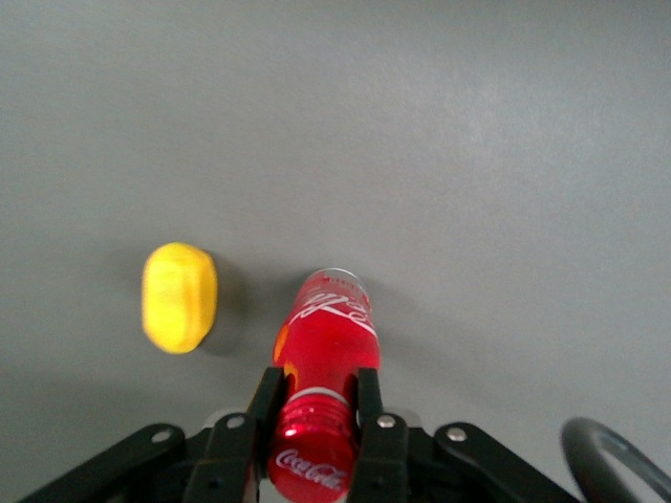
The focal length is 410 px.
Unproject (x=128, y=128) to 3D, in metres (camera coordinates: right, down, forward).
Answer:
(-0.157, -0.092, 0.298)

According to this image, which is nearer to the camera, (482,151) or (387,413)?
(387,413)

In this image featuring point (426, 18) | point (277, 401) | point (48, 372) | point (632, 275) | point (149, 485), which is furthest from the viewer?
point (48, 372)

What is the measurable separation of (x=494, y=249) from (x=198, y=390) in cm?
25.9

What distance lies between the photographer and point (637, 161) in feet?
0.95

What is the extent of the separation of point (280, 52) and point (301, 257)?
0.487 feet

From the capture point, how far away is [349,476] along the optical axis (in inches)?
4.42

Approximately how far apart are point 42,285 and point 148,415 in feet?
0.44

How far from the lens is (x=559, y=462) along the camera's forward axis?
1.076ft

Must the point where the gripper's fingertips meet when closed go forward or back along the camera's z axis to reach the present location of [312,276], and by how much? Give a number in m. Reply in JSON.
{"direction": "forward", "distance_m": 0.131}

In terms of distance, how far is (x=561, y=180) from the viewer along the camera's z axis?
294 millimetres

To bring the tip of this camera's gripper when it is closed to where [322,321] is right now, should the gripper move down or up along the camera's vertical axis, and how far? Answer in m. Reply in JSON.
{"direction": "up", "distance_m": 0.024}

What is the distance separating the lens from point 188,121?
0.30 m

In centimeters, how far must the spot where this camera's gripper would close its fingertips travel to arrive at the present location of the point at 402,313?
16.8

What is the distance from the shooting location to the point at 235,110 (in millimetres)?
294

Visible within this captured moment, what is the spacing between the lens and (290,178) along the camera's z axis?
0.983 feet

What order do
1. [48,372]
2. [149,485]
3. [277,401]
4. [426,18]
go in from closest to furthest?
[149,485]
[277,401]
[426,18]
[48,372]

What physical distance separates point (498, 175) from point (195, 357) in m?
0.27

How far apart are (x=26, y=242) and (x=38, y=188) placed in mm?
44

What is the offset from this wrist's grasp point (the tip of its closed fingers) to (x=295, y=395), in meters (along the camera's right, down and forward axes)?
(-0.005, -0.008, -0.027)

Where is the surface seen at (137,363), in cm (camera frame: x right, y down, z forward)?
(-16.4, 9.0, 32.5)

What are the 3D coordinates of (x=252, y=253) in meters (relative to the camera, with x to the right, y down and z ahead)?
(-0.067, 0.001, 0.309)

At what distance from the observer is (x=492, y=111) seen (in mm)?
289

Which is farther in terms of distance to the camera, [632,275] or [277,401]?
[632,275]

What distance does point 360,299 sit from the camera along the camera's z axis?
22.5cm

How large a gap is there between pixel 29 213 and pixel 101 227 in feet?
0.19

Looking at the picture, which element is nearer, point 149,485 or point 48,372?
point 149,485
